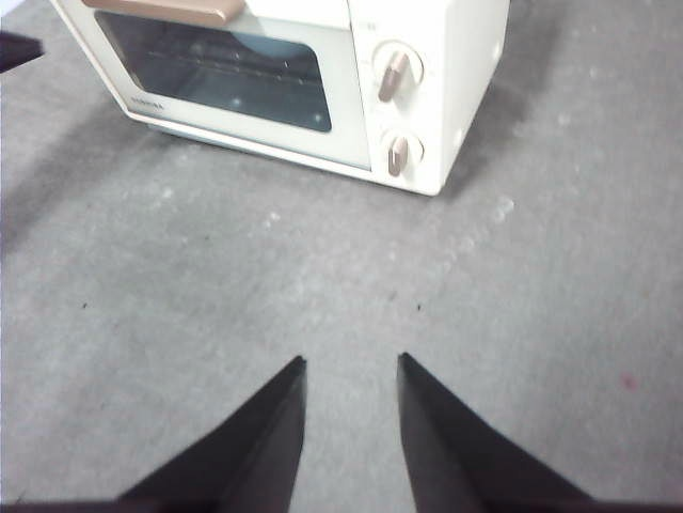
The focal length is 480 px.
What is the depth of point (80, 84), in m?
0.626
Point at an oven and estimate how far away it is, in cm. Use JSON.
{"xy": [320, 75], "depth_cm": 37.0}
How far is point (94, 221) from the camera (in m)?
0.494
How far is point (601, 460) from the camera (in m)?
0.322
